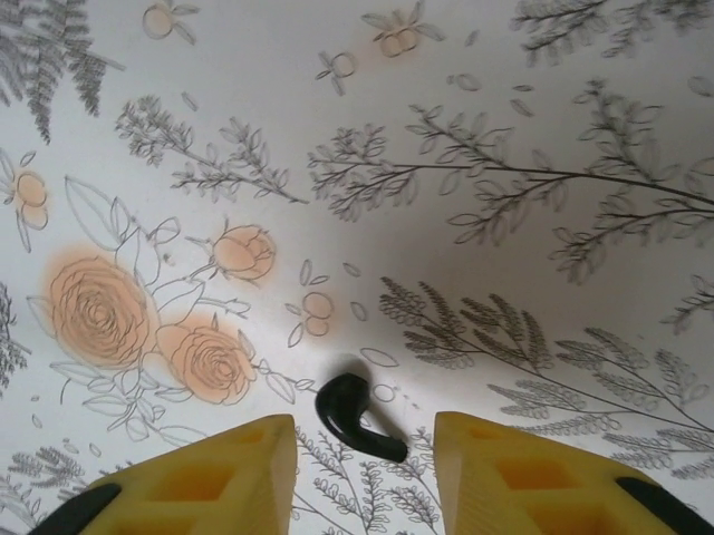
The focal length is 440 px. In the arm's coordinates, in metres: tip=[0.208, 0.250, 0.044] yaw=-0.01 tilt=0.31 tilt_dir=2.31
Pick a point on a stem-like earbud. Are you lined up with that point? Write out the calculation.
Stem-like earbud: at (355, 409)
Where the gripper would land: (388, 366)
Error right in the image ≈ -0.009 m
Error up in the image ≈ -0.011 m
Image right, in the arm's axes = (cos(yaw), sin(yaw)) = (cos(-0.01), sin(-0.01)) = (1.000, -0.010)
Image up, in the arm's axes = (-sin(yaw), cos(yaw)) = (0.010, 1.000)
Move = error right · image right + error up · image up = -0.009 · (1.000, -0.010) + (-0.011) · (0.010, 1.000) = (-0.009, -0.011) m
Target = tip + move = (0.208, 0.250) + (-0.009, -0.011) = (0.199, 0.239) m
Length of the move = √((-0.009)² + (-0.011)²) = 0.014 m
Lined up (within 0.02 m)? 0.014 < 0.02, so yes
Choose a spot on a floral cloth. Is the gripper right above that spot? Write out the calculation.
Floral cloth: at (503, 135)
Where the gripper would land: (388, 366)
Error right in the image ≈ 0.028 m
Error up in the image ≈ 0.063 m
Image right, in the arm's axes = (cos(yaw), sin(yaw)) = (cos(-0.01), sin(-0.01)) = (1.000, -0.010)
Image up, in the arm's axes = (-sin(yaw), cos(yaw)) = (0.010, 1.000)
Move = error right · image right + error up · image up = 0.028 · (1.000, -0.010) + 0.063 · (0.010, 1.000) = (0.029, 0.063) m
Target = tip + move = (0.208, 0.250) + (0.029, 0.063) = (0.237, 0.313) m
Length of the move = √(0.029² + 0.063²) = 0.069 m
Lined up (within 0.02 m)? 0.069 ≥ 0.02, so no
